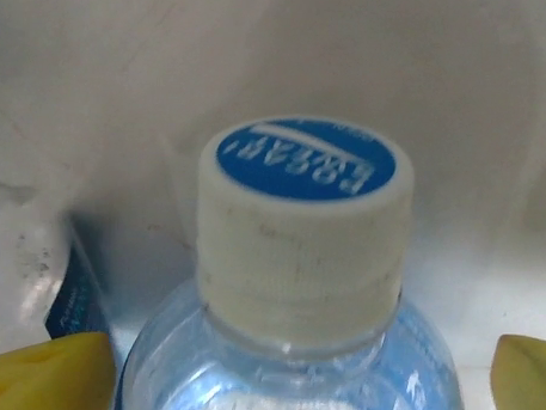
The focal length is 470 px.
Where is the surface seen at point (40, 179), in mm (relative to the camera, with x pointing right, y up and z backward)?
(-57, 6, -117)

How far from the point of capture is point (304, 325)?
0.195ft

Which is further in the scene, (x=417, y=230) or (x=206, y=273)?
(x=417, y=230)

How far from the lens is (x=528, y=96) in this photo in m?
0.083

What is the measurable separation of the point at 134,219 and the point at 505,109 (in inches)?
3.44

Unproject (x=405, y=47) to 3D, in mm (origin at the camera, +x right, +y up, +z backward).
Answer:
(24, 29, -83)

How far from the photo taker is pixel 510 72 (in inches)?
3.23

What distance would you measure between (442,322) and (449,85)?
0.061m

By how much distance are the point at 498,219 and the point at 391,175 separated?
5.4 cm

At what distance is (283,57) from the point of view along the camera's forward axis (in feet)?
0.292

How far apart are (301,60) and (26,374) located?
2.79 inches

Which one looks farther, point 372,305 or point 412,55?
point 412,55

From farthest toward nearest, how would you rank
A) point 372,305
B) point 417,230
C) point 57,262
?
point 57,262 > point 417,230 > point 372,305

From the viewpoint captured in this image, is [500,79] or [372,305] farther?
[500,79]

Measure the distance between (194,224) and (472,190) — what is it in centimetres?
6.4

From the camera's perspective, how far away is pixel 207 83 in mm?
95

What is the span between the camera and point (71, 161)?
0.112 meters

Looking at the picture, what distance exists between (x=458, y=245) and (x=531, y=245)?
1.5 centimetres

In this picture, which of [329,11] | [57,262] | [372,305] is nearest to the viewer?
[372,305]

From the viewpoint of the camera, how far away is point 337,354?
63 mm

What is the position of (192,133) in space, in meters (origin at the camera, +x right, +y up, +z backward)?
(-0.017, 0.016, -0.102)

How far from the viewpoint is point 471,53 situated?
8.2 cm

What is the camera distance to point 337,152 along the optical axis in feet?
0.199
